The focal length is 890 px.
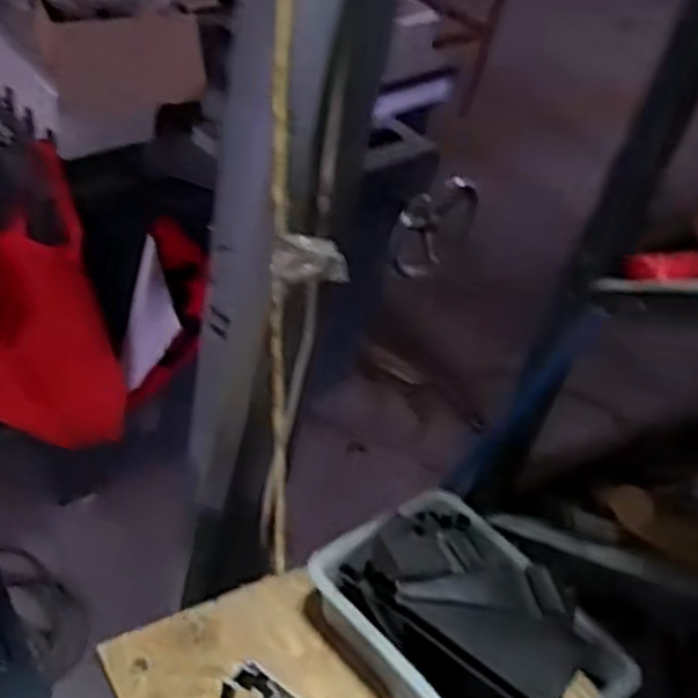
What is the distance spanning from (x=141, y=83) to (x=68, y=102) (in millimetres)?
119

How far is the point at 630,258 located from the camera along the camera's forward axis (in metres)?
0.693

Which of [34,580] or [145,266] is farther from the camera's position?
[34,580]

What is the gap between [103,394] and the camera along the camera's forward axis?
1.533 meters

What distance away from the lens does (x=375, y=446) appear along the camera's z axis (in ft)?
7.623

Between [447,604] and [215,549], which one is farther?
[215,549]

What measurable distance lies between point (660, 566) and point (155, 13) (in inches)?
40.27

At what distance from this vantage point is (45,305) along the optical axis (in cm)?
136.9

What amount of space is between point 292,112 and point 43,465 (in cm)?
143.2

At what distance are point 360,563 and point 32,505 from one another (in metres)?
1.308

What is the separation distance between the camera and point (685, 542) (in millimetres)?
814

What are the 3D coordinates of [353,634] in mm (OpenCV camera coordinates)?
(4, 252, 783)

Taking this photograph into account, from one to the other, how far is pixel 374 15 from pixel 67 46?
80.2 cm

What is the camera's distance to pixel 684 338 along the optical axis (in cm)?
200.1

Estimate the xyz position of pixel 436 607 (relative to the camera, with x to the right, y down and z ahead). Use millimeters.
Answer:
(68, 205, 719)

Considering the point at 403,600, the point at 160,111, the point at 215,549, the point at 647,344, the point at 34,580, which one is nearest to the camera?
the point at 403,600

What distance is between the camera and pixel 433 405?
2.445 meters

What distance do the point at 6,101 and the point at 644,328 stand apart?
4.499 feet

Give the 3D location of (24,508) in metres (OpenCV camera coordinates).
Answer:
(-0.701, 0.346, 1.839)

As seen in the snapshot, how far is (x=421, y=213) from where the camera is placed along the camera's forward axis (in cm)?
126.9

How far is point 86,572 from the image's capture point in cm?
185.7

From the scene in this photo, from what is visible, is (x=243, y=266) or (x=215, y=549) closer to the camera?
(x=243, y=266)

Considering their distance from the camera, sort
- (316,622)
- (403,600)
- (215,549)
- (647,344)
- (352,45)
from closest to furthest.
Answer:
(352,45), (403,600), (316,622), (215,549), (647,344)
